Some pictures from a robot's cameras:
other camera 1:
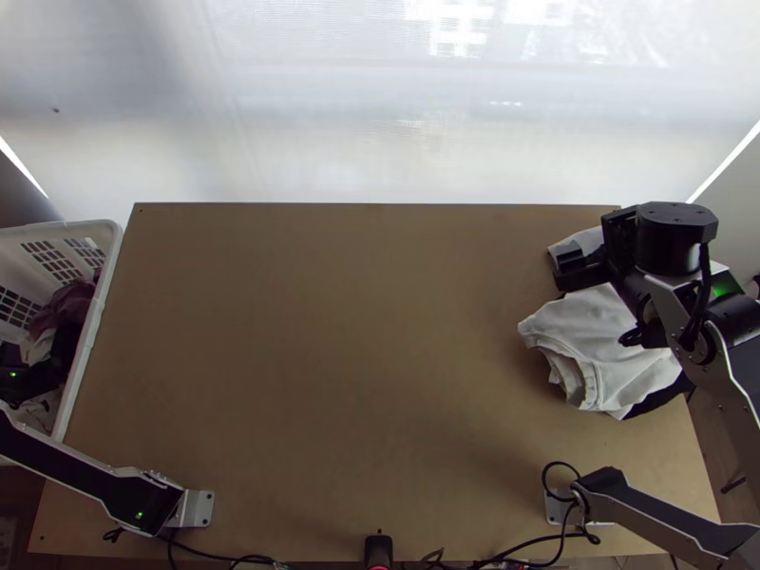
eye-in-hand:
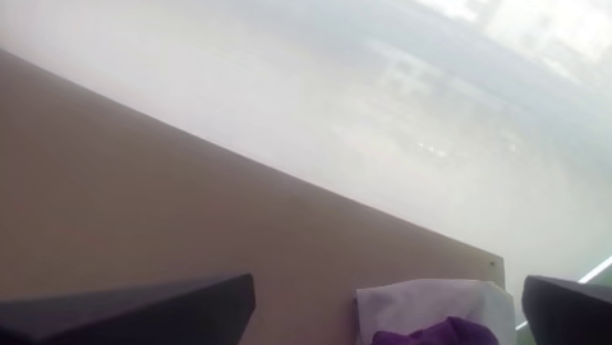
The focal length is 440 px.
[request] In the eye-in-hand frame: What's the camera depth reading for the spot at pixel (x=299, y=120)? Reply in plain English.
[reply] The depth of the spot at pixel (x=299, y=120) is 68.9 centimeters.
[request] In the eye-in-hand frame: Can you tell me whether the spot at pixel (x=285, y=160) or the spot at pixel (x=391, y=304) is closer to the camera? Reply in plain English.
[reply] Comparing the spot at pixel (x=285, y=160) with the spot at pixel (x=391, y=304), the nearer to the camera is the spot at pixel (x=391, y=304).
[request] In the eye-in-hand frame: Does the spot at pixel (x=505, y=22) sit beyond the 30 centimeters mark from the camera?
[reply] Yes
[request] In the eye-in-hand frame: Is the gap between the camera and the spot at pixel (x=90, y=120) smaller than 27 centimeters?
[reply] No
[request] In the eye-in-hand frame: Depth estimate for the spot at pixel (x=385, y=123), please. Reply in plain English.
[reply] In camera coordinates, the spot at pixel (x=385, y=123) has a depth of 65.2 centimeters.
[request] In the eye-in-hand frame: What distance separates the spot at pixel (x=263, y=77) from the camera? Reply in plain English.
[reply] Looking through the camera, the spot at pixel (x=263, y=77) is about 65.3 centimeters away.
